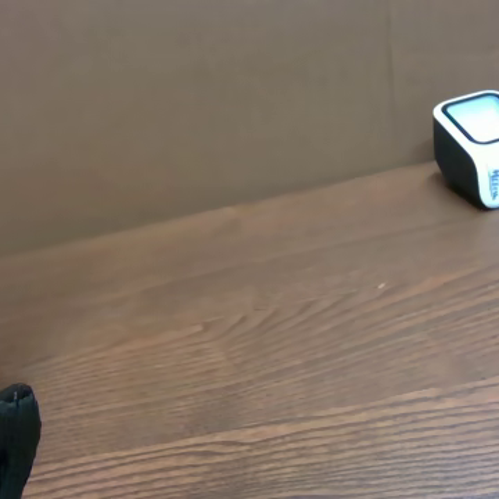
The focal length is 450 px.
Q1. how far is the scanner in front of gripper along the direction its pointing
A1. 37.3 cm

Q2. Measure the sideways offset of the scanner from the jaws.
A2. Right 22.4 cm

